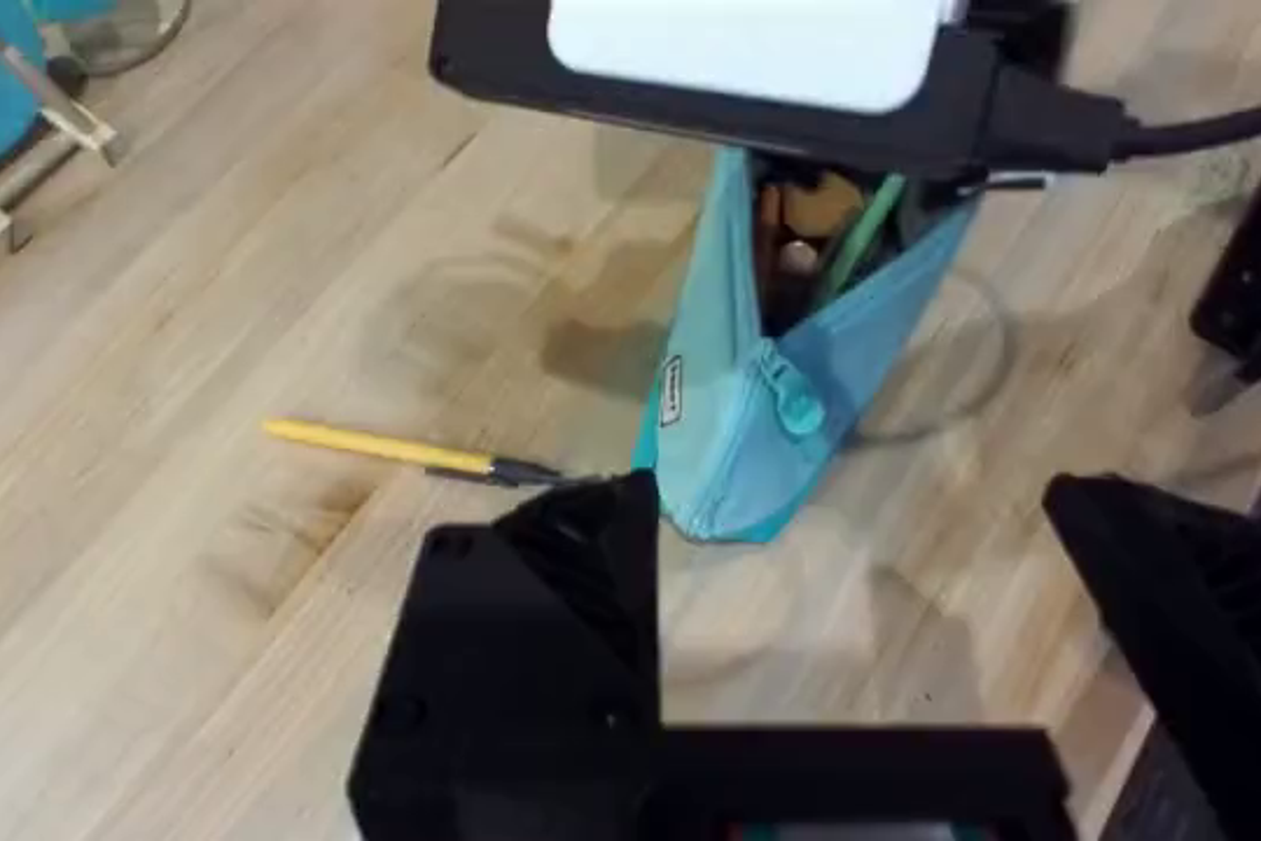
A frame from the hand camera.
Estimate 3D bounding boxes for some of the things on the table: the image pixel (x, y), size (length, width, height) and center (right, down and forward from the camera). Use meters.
light blue pencil case: [741, 426], [0.158, 0.109, 0.100], [0.068, -0.020, 0.379] m

